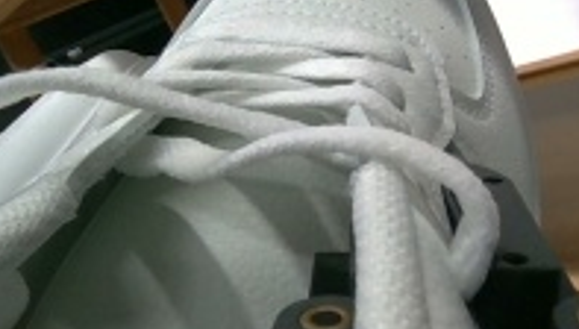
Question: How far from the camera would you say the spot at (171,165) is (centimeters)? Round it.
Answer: 14

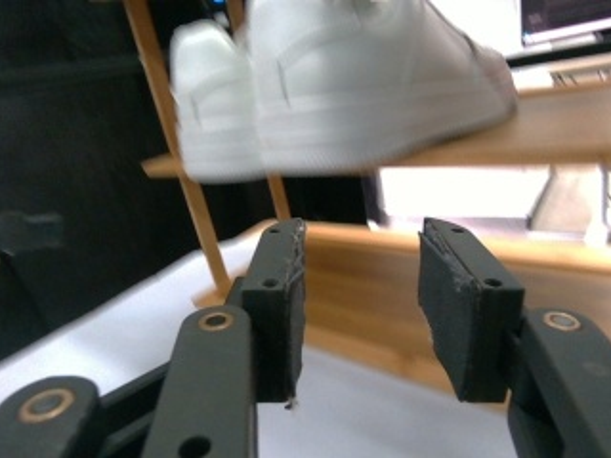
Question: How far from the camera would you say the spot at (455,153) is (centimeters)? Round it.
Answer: 23

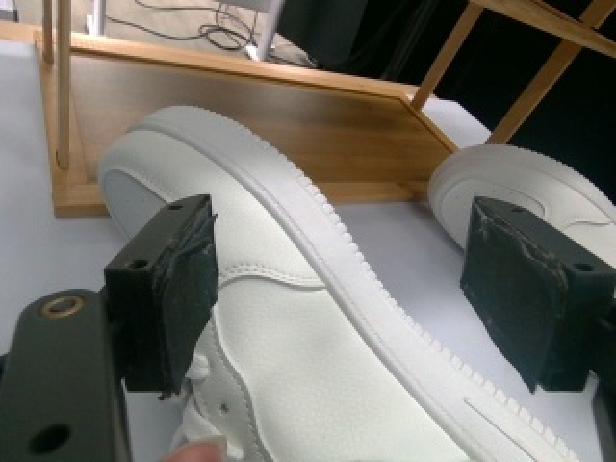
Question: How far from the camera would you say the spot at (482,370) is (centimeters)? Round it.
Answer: 29

